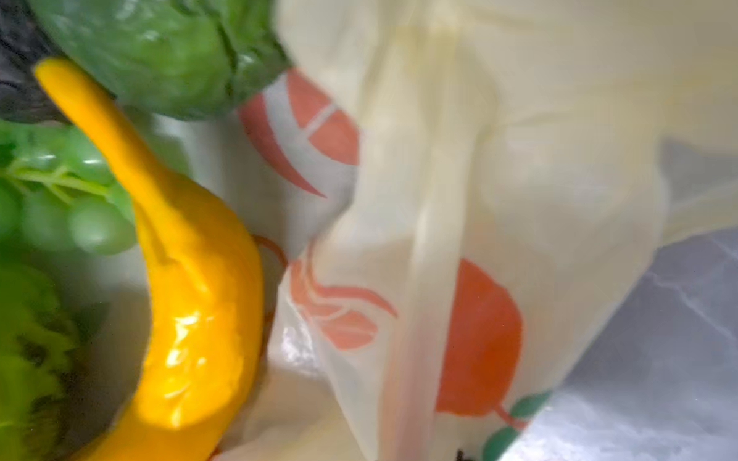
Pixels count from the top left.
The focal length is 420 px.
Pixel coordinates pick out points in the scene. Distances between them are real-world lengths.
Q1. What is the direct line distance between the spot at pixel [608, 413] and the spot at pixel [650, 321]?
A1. 0.028 m.

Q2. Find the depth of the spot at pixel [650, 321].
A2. 0.104 m.

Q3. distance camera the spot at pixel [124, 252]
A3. 0.140 m.

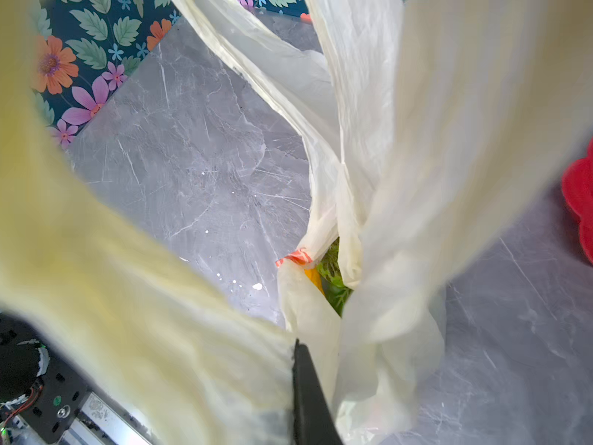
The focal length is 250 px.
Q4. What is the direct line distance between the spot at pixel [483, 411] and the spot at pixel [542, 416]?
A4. 0.059 m.

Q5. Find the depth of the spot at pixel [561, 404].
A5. 0.287 m.

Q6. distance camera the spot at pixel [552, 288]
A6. 0.326 m.

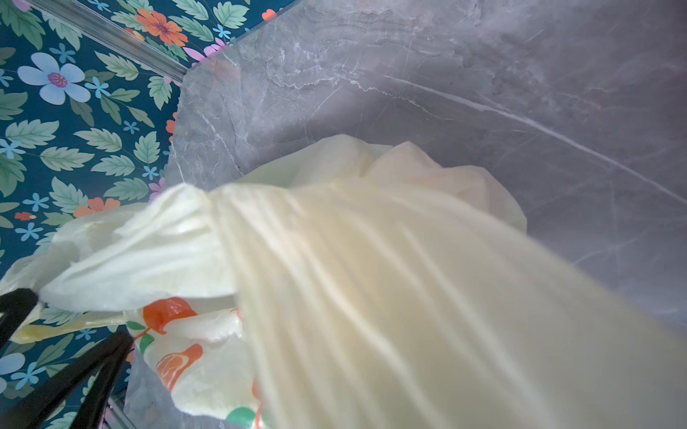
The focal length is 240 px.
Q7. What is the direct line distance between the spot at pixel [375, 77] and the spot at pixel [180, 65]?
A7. 0.621 m.

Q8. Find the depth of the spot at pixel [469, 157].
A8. 0.220 m.

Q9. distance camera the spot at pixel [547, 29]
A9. 0.204 m.

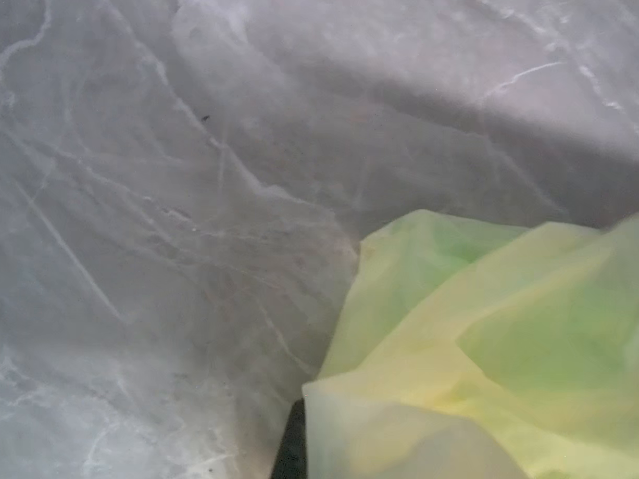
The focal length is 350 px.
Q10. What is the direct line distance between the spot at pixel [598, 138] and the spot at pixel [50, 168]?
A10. 0.299 m.

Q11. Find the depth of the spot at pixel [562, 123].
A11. 0.214 m.

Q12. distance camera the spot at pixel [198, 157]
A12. 0.155 m.

